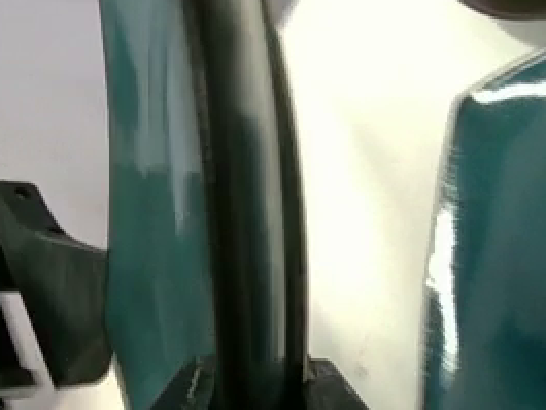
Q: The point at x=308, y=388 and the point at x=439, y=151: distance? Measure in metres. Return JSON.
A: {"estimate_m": 0.299}
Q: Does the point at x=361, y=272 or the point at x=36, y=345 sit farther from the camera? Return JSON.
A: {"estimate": "point at x=361, y=272"}
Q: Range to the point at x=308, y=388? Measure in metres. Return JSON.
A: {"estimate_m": 0.120}
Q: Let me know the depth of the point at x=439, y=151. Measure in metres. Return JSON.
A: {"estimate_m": 0.404}
